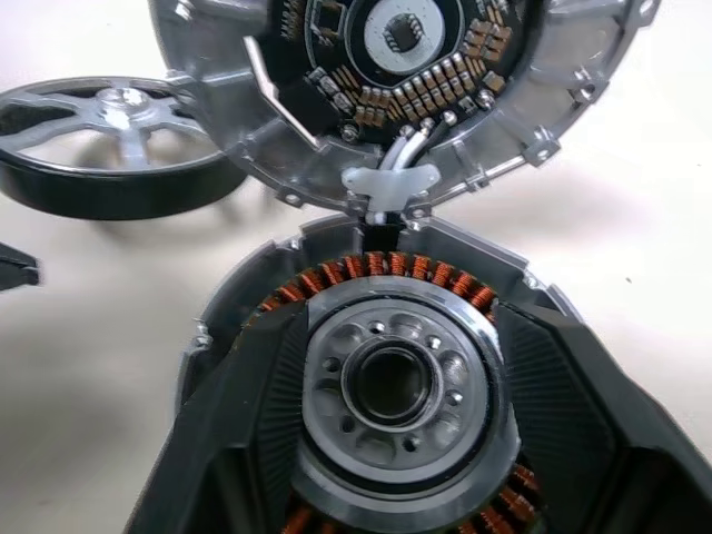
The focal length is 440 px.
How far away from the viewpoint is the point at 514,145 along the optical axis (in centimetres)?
10.8

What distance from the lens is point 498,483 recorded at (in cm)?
8.9

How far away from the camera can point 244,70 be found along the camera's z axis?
3.41 inches

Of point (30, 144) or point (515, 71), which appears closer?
point (515, 71)

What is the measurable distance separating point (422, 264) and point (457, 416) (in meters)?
0.04

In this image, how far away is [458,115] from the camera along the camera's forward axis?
0.339ft

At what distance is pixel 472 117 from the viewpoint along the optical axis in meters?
0.10

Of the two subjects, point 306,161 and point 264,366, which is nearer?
point 264,366

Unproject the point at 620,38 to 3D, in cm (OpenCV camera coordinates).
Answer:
(5.5, -4.7, 8.9)

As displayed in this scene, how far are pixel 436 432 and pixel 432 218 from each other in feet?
0.18

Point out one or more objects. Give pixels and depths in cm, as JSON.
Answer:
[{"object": "lid", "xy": [402, 90], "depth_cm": 9.7}]

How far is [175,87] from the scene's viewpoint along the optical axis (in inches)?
3.34

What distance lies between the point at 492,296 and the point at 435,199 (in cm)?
3.0

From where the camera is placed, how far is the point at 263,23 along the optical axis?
0.08 meters

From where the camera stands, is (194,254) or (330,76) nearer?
(330,76)

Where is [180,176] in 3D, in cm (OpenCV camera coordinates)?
(-5.1, -2.7, 13.0)

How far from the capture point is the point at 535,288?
112 mm

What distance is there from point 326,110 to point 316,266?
0.136 feet
